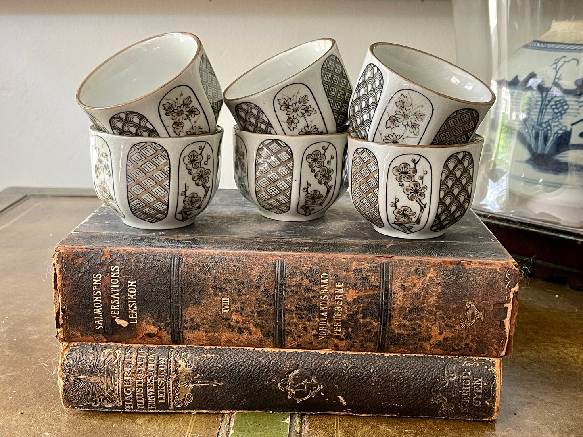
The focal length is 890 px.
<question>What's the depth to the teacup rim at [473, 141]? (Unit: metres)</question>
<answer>Approx. 0.486 m.</answer>
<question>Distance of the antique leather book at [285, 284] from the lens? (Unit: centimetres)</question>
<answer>Approx. 47.4 cm.</answer>
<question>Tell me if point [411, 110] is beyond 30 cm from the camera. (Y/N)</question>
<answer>Y.</answer>
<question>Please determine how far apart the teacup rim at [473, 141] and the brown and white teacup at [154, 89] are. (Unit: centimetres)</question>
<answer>Approx. 18.4 cm.</answer>
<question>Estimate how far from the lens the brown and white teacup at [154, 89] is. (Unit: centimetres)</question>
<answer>Approx. 51.6 cm.</answer>
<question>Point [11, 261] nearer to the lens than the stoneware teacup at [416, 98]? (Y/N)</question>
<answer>N.</answer>
